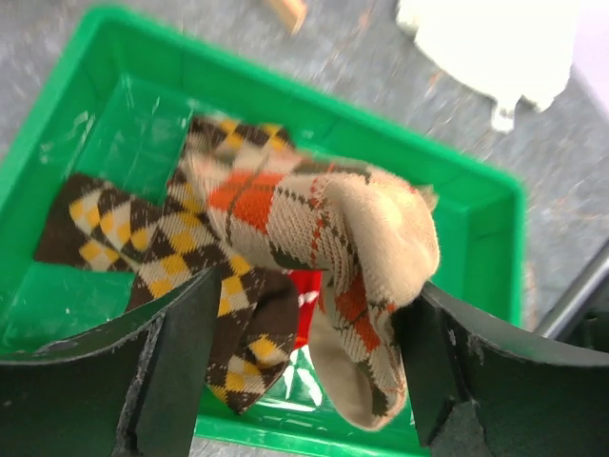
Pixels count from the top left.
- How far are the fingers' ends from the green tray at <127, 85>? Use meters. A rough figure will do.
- 0.25 meters
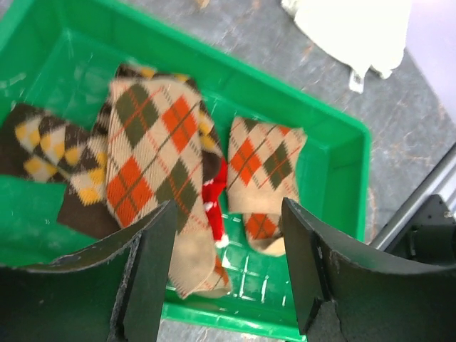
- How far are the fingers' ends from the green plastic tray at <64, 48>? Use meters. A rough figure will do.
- 0.26 meters
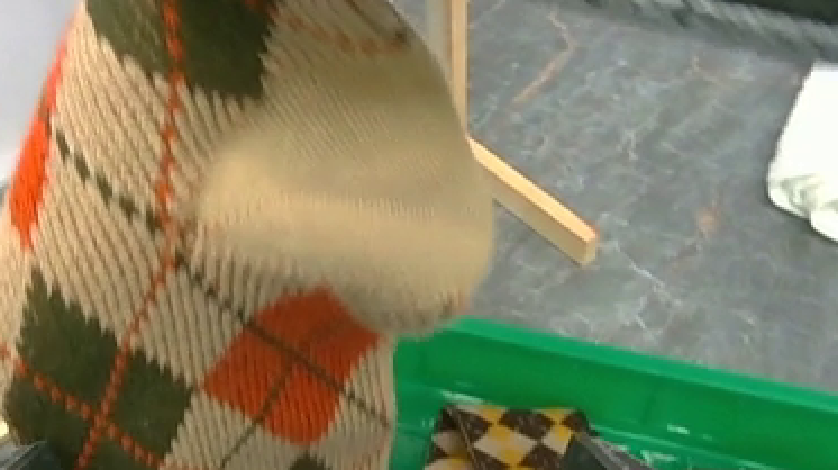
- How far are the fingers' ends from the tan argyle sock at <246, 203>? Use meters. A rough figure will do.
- 0.05 meters
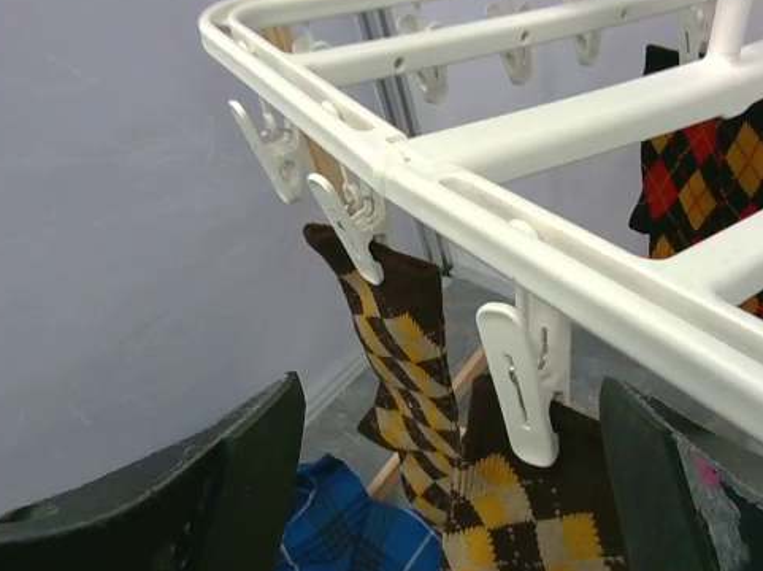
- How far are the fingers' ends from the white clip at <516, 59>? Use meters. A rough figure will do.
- 0.22 meters
